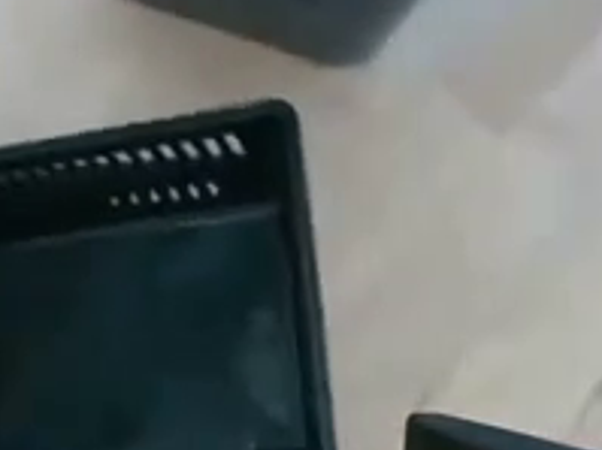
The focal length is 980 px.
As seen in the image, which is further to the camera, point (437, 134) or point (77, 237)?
point (437, 134)

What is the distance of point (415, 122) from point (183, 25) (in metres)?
0.102

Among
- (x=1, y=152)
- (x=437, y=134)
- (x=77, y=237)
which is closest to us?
(x=1, y=152)

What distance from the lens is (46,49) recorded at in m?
0.385

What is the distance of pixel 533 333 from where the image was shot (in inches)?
15.42

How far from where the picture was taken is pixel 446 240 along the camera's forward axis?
0.396 m

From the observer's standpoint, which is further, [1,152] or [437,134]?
[437,134]

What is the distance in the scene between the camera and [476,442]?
0.287ft

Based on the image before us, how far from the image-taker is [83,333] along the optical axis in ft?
1.140

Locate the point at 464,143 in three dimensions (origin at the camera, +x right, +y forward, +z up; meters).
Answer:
(0.066, 0.410, 0.033)

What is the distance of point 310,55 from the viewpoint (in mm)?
401

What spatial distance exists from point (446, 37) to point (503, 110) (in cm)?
3.9

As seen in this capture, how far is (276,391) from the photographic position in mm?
346

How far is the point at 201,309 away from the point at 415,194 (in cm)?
10.3

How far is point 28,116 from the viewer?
1.232 ft

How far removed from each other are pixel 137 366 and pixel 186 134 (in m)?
0.090

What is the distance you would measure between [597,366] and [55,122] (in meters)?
0.233

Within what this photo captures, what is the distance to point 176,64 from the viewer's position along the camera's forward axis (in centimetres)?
39.4

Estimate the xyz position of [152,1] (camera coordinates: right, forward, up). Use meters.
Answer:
(-0.060, 0.394, 0.088)

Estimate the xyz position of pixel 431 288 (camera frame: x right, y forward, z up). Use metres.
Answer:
(0.050, 0.389, -0.025)

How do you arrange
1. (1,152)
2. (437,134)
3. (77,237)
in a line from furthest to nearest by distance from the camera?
(437,134)
(77,237)
(1,152)

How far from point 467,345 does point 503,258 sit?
0.130 feet
